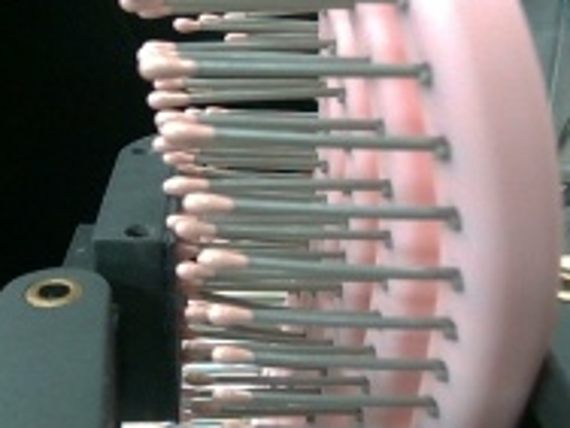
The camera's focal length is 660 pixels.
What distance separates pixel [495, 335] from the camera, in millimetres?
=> 63
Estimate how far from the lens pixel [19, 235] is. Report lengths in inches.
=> 46.9
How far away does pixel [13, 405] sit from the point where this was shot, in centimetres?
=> 5.7
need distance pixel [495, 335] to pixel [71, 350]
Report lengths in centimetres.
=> 4.1
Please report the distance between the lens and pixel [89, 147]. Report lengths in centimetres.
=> 125.6
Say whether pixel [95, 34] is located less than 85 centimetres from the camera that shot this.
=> nope
